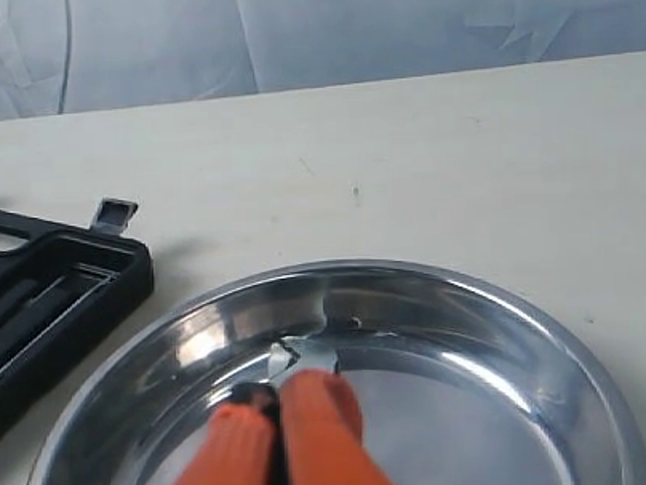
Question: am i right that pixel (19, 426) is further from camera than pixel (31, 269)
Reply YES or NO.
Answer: NO

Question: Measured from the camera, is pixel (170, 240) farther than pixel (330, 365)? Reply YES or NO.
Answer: YES

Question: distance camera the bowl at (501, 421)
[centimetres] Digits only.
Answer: 34.9

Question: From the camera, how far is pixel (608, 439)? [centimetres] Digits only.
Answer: 29.4

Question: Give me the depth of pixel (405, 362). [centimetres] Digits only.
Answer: 38.6

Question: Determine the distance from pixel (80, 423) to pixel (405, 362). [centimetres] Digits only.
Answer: 15.3

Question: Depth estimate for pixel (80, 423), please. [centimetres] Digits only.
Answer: 34.0

